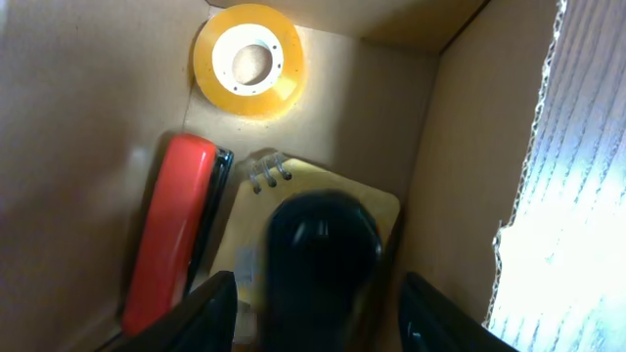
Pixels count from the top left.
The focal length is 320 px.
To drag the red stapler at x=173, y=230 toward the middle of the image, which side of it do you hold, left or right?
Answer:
Right
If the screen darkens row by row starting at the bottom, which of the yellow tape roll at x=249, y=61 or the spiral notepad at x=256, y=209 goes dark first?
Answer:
The spiral notepad
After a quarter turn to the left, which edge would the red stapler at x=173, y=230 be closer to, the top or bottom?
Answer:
Bottom
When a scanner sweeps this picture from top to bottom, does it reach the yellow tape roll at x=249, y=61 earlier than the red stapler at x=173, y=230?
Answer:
Yes
